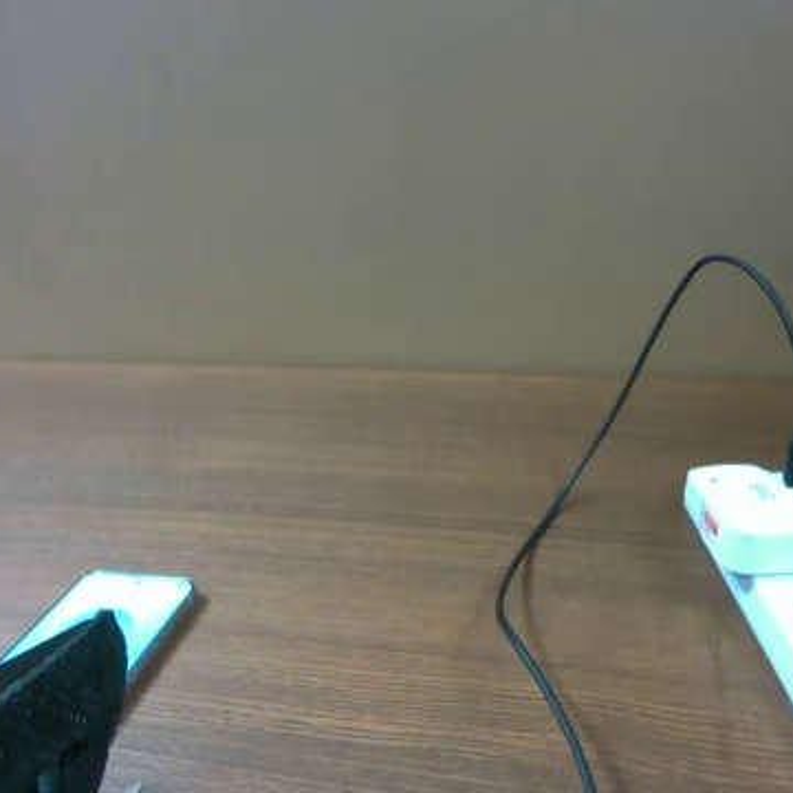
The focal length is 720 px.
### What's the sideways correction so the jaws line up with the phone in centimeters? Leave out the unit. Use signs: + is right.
-16.9

